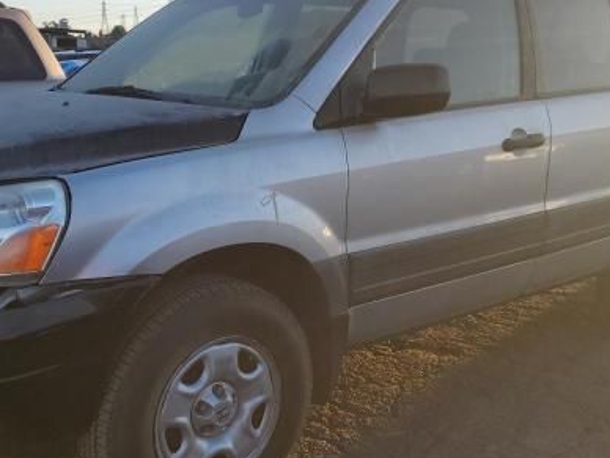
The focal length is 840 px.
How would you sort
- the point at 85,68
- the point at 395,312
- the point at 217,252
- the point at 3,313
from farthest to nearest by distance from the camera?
the point at 85,68
the point at 395,312
the point at 217,252
the point at 3,313

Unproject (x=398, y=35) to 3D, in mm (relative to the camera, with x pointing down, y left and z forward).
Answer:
(-724, -348, 3186)

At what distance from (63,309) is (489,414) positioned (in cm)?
209

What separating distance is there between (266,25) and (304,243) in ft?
3.36

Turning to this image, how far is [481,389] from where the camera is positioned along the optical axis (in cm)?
390

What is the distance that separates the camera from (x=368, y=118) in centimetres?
295

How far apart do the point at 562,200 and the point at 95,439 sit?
92.1 inches

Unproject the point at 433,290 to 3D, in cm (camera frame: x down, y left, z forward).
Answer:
(24, -49, 330)

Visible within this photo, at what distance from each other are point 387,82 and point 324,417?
145 centimetres

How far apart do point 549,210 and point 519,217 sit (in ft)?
0.73

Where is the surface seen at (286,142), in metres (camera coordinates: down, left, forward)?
(-0.28, 0.06, 2.74)

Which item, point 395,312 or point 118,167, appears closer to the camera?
point 118,167

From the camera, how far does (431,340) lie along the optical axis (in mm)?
4480

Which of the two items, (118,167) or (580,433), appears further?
(580,433)

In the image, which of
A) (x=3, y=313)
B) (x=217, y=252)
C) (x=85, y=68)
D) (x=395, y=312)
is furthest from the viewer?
(x=85, y=68)

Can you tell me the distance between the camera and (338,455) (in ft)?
10.5

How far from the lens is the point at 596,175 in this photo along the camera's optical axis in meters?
3.98

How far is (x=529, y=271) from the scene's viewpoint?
12.3 feet

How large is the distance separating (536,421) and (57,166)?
229 centimetres

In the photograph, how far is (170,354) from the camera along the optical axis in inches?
96.0

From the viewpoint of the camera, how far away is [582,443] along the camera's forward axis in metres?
3.38

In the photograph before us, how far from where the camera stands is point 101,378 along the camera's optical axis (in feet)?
7.63
